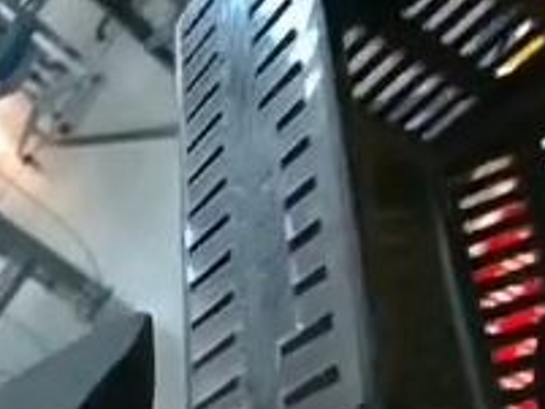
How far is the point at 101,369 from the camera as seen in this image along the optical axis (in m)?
0.09

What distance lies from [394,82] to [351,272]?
77 mm

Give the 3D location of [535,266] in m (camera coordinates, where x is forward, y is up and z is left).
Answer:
(0.181, -0.013, -0.054)

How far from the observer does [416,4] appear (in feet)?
0.56

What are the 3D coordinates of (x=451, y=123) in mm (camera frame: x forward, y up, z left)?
(195, 18, -40)

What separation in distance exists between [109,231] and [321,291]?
3.25m

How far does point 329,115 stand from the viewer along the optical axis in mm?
131

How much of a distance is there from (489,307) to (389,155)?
39 mm

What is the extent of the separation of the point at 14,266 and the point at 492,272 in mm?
3002

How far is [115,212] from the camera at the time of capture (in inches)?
132.71

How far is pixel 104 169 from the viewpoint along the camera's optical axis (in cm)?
354.9

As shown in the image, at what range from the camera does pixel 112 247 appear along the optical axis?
3.23m

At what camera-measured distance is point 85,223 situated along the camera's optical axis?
342.8cm

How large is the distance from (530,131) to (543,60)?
0.01 m

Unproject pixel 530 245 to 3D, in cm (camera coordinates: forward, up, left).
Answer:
(18.3, -0.8, -5.4)

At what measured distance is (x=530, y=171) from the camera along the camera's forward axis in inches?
7.38

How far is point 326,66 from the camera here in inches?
5.35
